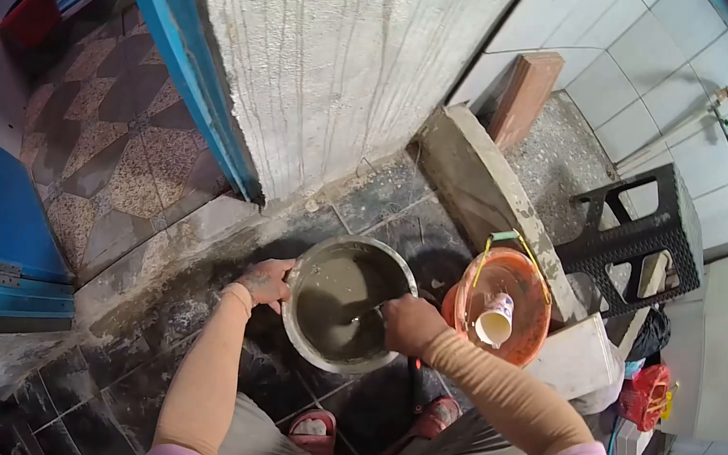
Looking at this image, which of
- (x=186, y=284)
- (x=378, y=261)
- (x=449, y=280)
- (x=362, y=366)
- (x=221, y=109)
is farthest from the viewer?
(x=449, y=280)

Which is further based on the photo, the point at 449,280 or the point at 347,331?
the point at 449,280

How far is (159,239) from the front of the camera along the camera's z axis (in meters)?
0.606

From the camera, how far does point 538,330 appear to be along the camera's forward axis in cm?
62.6

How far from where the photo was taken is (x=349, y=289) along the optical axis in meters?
0.636

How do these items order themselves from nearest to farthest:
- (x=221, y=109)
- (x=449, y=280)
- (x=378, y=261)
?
(x=221, y=109), (x=378, y=261), (x=449, y=280)

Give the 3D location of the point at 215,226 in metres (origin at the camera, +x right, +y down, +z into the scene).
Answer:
(-0.354, -0.007, 0.648)

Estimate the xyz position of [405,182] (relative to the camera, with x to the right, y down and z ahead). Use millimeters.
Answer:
(119, -131, 847)

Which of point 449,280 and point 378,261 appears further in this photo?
point 449,280

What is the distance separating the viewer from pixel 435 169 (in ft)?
2.839

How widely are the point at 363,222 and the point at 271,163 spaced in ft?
1.178

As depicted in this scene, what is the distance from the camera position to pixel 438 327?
382mm

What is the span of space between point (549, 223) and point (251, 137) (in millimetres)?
902

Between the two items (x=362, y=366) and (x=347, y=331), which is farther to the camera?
(x=347, y=331)

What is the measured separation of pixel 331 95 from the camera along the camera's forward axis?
1.379ft

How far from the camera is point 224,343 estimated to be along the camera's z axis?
1.105 feet

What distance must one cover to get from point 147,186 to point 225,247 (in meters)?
0.305

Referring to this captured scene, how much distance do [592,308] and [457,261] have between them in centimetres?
59.1

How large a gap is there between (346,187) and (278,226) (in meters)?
0.215

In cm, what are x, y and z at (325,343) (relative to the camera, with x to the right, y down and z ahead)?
(-8.3, 25.1, 60.6)

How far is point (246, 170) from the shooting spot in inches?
21.05

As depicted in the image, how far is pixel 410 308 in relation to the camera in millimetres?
414

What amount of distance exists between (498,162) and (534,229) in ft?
0.621
